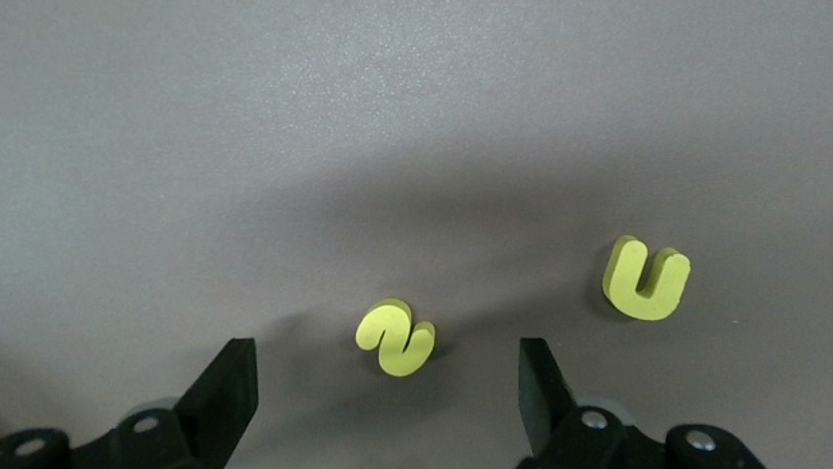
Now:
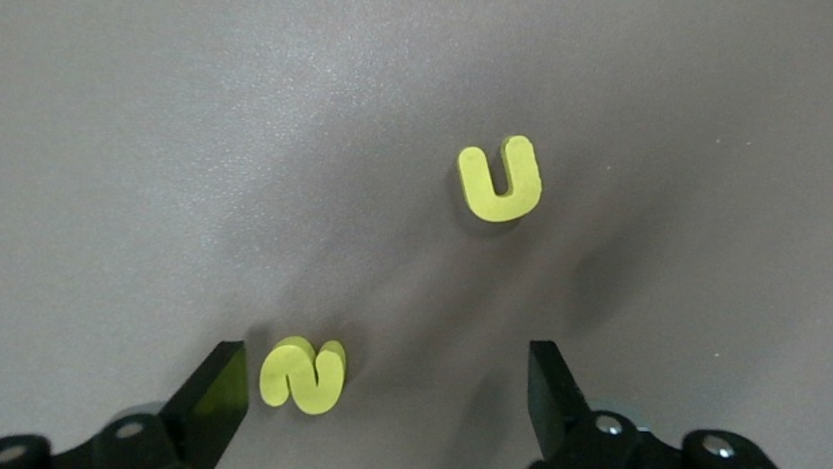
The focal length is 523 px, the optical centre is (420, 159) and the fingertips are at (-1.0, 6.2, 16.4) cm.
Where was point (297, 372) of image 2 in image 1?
[394, 332]
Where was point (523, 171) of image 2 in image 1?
[669, 285]
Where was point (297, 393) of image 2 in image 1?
[384, 351]
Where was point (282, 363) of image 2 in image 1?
[385, 318]
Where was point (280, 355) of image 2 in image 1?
[385, 311]
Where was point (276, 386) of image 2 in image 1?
[372, 335]
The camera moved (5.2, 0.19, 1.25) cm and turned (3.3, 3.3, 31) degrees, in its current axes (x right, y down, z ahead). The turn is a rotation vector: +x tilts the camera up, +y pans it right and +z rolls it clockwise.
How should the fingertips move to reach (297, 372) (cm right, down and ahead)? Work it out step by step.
Match in image 1: (394, 332)
Lens distortion: small
Corrected for the turn = (394, 332) rotated by (-3.3, -3.3, -31) degrees = (467, 361)
Parallax in x = 467 − 297 = 170 px
Pixels from centre = 467 − 420 = 47 px
Depth = (focal length × move right − pixels from centre × move ahead) ÷ parallax = (523 × 5.2 − 47 × 1.25) ÷ 170 = (2719.6 − 58.75) ÷ 170 = 2660.85 ÷ 170 = 15.7 cm
Right of the camera = (x − centre x) × depth ÷ focal length = (297 − 420) × 15.7 ÷ 523 = -3.7 cm
Down from the camera = (y − centre y) × depth ÷ focal length = (372 − 159) × 15.7 ÷ 523 = 6.4 cm
Offset = (right, down, depth) − fingertips = (-3.7, 6.4, 15.7) − (-1.0, 6.2, 16.4) = (-2.7, 0.2, -0.7) cm
If I closed now, would that point be between the fingertips? maybe
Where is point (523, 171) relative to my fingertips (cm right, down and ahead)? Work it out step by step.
Match in image 1: (669, 285)
Lens distortion: small
Corrected for the turn = (669, 285) rotated by (-3.3, -3.3, -31) degrees = (672, 175)
Parallax in x = 672 − 523 = 149 px
Pixels from centre = 672 − 420 = 252 px
Depth = (focal length × move right − pixels from centre × move ahead) ÷ parallax = (523 × 5.2 − 252 × 1.25) ÷ 149 = (2719.6 − 315) ÷ 149 = 2404.6 ÷ 149 = 16.1 cm
Right of the camera = (x − centre x) × depth ÷ focal length = (523 − 420) × 16.1 ÷ 523 = 3.2 cm
Down from the camera = (y − centre y) × depth ÷ focal length = (171 − 159) × 16.1 ÷ 523 = 0.4 cm
Offset = (right, down, depth) − fingertips = (3.2, 0.4, 16.1) − (-1.0, 6.2, 16.4) = (4.2, -5.8, -0.3) cm
If I closed now, would that point be between the fingertips? no
